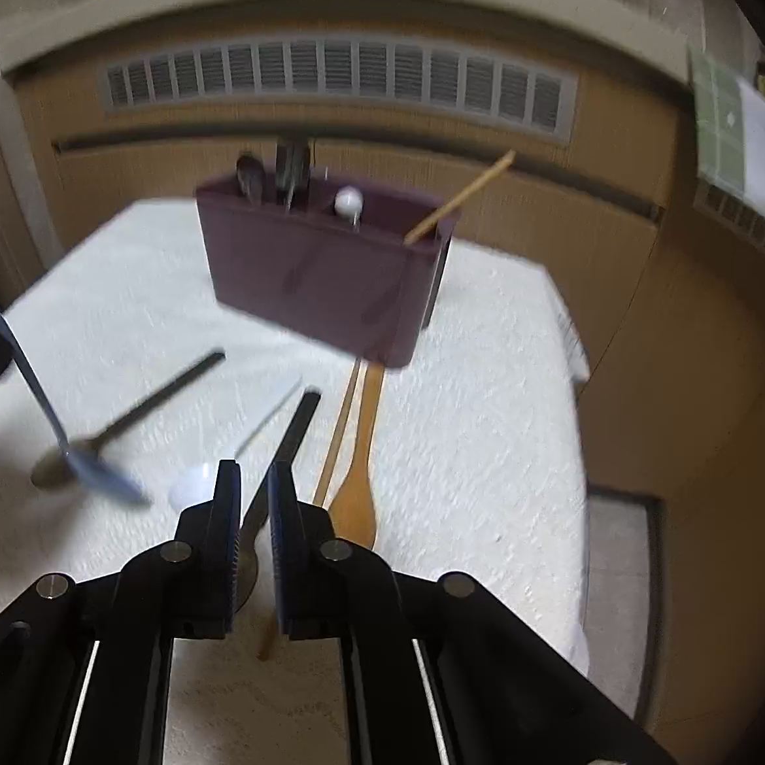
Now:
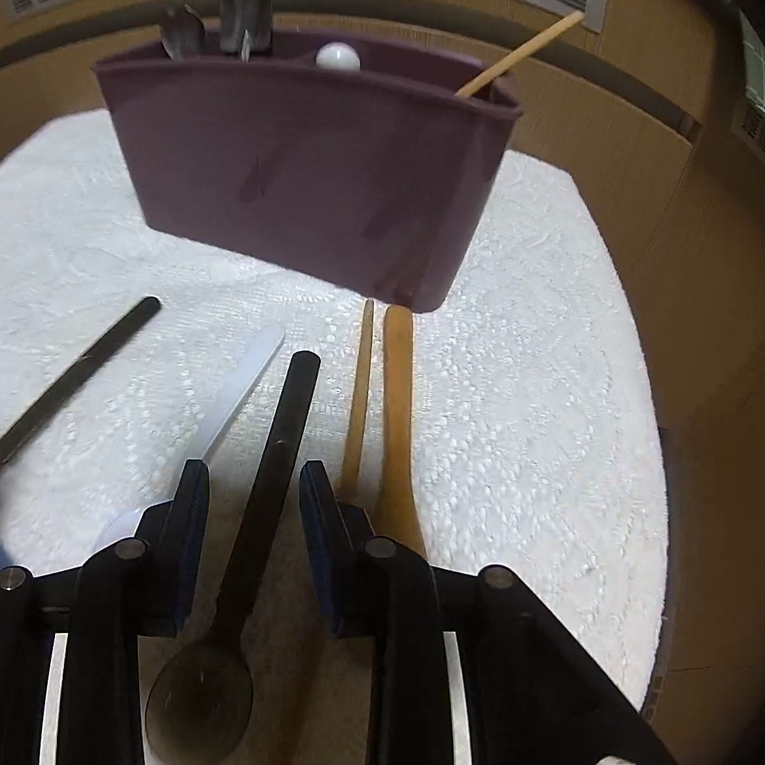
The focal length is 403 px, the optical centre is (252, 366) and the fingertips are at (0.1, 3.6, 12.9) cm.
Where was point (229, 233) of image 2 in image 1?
[274, 311]
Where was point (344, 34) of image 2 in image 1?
[355, 179]
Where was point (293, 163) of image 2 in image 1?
[314, 273]
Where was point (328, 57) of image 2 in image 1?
[342, 201]
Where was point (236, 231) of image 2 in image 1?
[278, 311]
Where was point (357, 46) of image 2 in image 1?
[363, 190]
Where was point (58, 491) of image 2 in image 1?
[149, 456]
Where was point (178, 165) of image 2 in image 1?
[244, 267]
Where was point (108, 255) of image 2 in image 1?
[190, 319]
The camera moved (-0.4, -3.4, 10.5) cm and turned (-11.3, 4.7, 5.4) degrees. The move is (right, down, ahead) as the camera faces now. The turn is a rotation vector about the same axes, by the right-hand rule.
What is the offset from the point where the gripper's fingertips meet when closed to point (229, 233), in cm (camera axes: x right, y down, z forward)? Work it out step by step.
Same point in image 1: (274, 311)
Lens distortion: small
With the camera's turn undone = (274, 311) rotated by (11.3, -4.7, -5.4) degrees = (232, 226)
Shift in y = 226 - 233 = -7 px, too small to triangulate
Depth by eye ≈ 19.4 cm
Right of the camera ≈ -1.2 cm
Down from the camera ≈ -6.7 cm
Offset = (right, down, depth) - fingertips = (-1.2, -6.7, 19.4) - (0.1, 3.6, 12.9) = (-1.3, -10.3, 6.5) cm
If I closed now, would that point be between the fingertips? no
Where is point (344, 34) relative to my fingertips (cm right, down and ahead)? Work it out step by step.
Same point in image 1: (355, 179)
Lens distortion: too large to triangulate
Depth by eye ≈ 14.4 cm
Right of the camera ≈ 4.5 cm
Down from the camera ≈ -16.3 cm
Offset = (right, down, depth) - fingertips = (4.5, -16.3, 14.4) - (0.1, 3.6, 12.9) = (4.4, -19.9, 1.5) cm
If I closed now, would that point be between the fingertips? no
